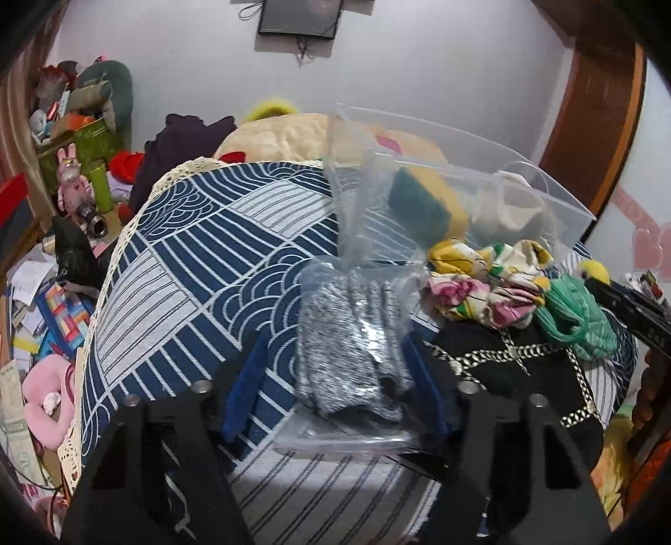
Please report the distance between the lens and the point at (150, 361).
Estimated at 10.1 cm.
Which of these two is further from the camera: the point at (336, 54), the point at (191, 327)?
The point at (336, 54), by depth.
Out of the point at (204, 338) and the point at (245, 375), which one is the farther away?
The point at (204, 338), I'd say.
